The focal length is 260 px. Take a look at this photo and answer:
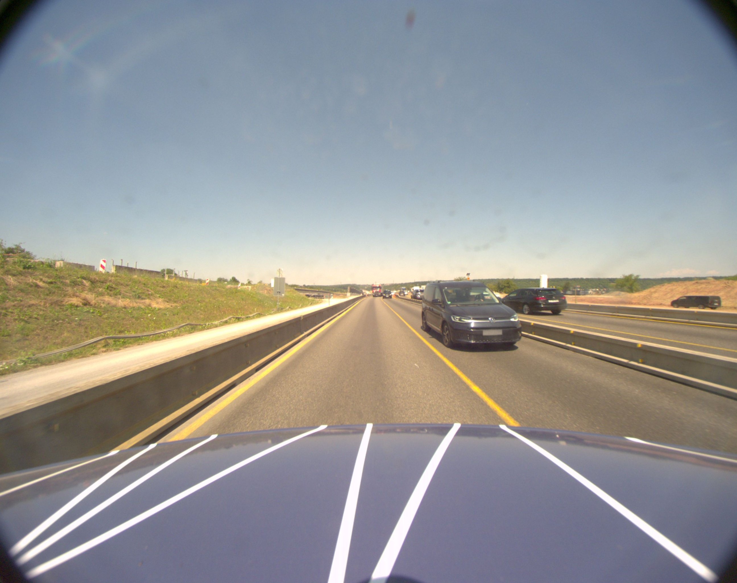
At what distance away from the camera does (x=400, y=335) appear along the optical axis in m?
9.63

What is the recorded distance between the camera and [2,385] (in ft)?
18.3

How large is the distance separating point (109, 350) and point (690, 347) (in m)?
16.8

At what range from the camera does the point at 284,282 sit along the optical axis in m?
27.5

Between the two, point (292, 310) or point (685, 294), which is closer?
point (292, 310)

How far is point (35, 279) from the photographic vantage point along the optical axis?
12.4 m

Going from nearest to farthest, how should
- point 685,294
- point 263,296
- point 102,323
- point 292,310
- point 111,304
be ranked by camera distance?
point 102,323
point 111,304
point 292,310
point 263,296
point 685,294

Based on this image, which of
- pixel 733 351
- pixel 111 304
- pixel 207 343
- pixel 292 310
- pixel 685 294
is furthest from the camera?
pixel 685 294

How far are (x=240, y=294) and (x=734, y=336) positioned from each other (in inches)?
1368

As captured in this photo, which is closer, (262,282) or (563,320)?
(563,320)

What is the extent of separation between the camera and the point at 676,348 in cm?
648

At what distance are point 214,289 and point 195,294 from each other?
359 centimetres

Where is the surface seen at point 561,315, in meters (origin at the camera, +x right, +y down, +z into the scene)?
(10.40, 1.16, 14.09)

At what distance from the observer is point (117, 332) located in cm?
1154

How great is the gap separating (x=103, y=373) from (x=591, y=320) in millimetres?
17341

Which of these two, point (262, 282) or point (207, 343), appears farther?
point (262, 282)

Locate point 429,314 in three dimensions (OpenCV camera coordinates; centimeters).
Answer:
(195, 66, 845)

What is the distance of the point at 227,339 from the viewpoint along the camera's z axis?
1002 cm

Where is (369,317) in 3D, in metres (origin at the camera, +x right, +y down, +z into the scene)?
(-0.02, 1.45, 16.15)

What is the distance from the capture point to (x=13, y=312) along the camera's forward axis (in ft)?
32.8

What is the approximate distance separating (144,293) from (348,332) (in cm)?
1606

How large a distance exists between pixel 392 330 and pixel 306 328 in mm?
3422

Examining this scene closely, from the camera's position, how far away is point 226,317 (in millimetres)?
18450
